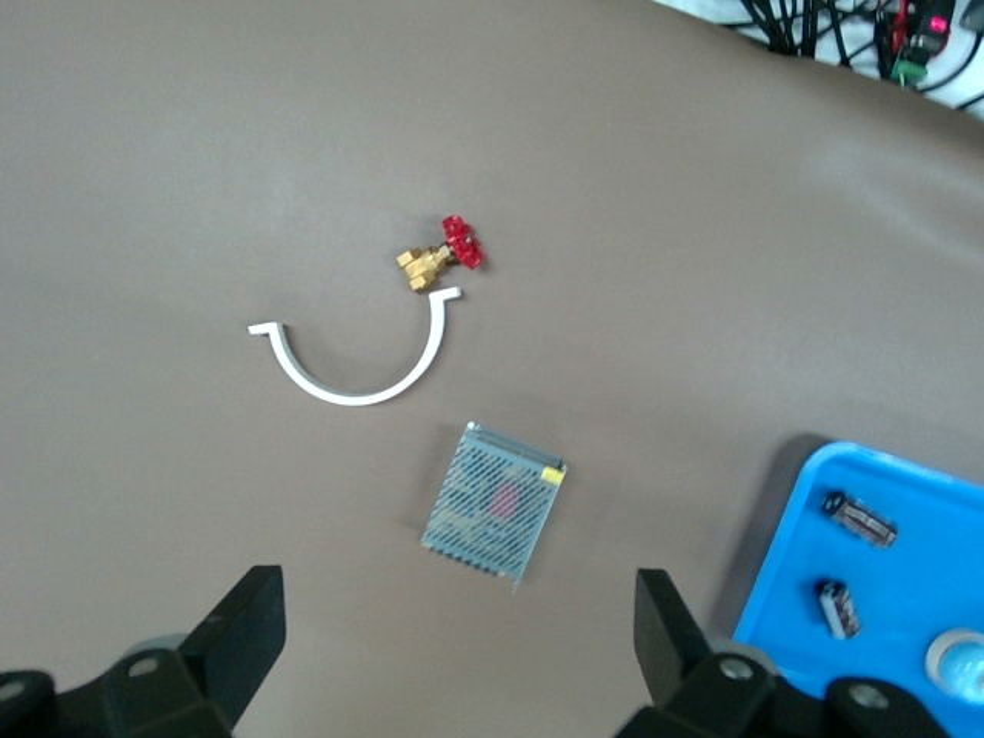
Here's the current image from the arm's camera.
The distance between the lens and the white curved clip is five hundred fifty millimetres.
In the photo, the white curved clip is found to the left of the gripper.
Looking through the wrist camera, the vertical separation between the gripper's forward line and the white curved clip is seventy millimetres up.
